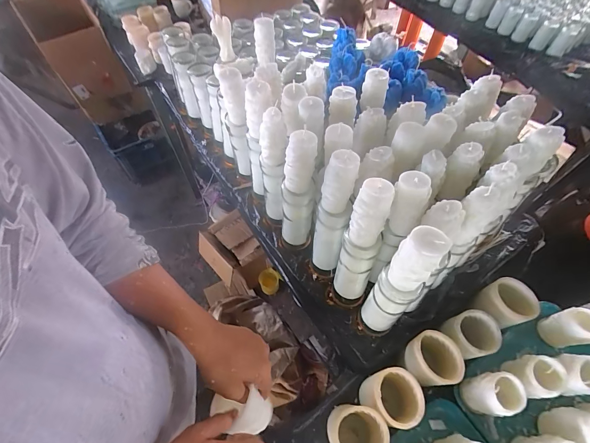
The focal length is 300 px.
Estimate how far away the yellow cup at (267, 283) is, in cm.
112.0
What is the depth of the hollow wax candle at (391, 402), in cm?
55.1
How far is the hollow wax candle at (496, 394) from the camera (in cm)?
55.5
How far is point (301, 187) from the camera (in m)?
0.582
